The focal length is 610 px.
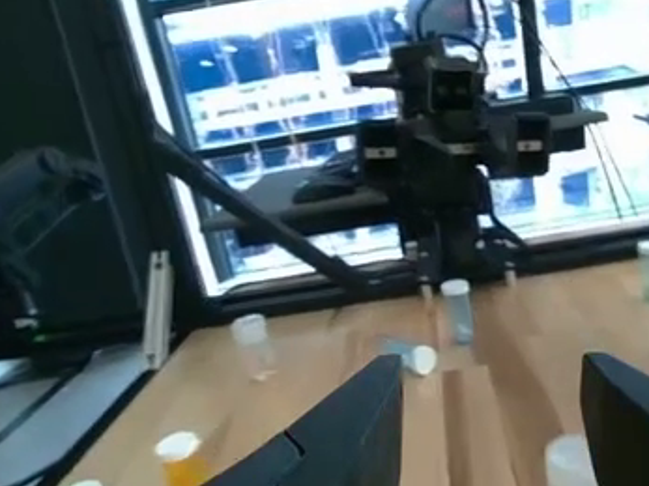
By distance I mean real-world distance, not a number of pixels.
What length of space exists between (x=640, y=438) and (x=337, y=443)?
4.0cm

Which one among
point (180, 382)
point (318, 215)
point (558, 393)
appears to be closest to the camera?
point (558, 393)

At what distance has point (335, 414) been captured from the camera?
0.080 meters

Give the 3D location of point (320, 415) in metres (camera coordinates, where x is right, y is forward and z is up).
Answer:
(0.000, 0.080, -0.023)

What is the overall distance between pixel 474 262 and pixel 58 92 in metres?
2.068

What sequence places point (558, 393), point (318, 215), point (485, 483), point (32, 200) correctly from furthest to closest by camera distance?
1. point (318, 215)
2. point (32, 200)
3. point (558, 393)
4. point (485, 483)

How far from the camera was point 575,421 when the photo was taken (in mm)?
423

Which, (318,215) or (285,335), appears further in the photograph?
(318,215)

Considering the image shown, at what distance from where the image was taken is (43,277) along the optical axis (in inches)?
38.66

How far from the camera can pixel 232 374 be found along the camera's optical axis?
25.85 inches

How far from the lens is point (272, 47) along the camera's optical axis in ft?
10.339

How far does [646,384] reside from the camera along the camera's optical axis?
0.082 metres

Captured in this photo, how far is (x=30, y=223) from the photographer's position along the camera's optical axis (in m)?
0.893

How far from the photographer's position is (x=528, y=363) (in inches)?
20.67

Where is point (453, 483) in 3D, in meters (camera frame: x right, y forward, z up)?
(0.087, 0.395, -0.163)

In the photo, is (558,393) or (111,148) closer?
(558,393)

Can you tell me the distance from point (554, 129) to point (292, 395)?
25.41 inches

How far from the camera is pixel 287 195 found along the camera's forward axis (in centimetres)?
120.6

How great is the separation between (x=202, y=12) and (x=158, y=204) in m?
2.634

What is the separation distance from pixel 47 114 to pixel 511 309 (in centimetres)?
219.2

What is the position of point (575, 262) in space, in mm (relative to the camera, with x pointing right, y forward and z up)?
(319, 730, -24)

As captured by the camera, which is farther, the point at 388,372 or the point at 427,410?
the point at 427,410

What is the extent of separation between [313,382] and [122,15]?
1.570 ft
